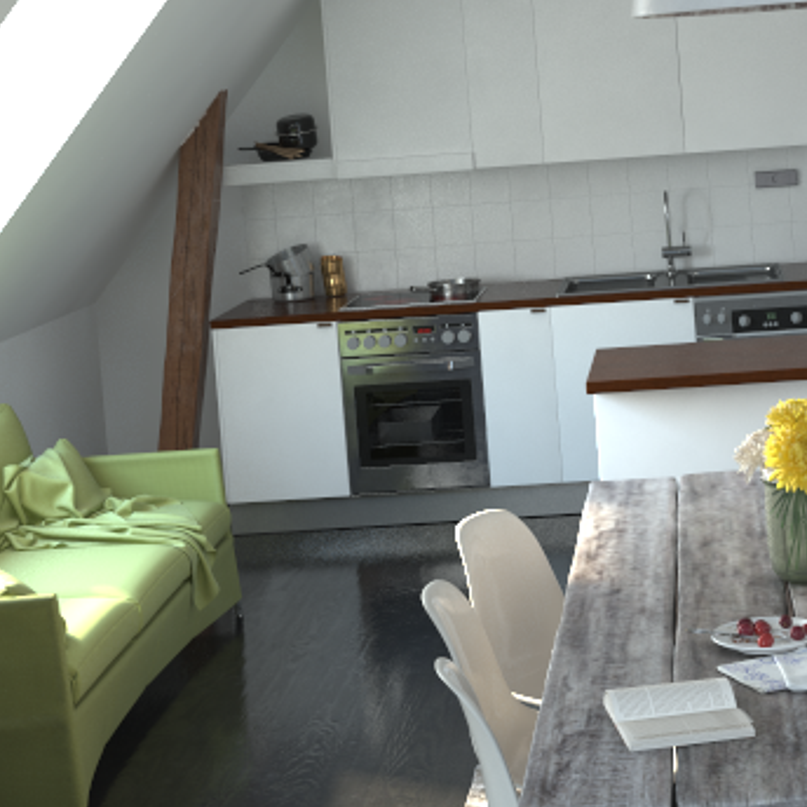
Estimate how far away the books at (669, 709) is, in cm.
340.6
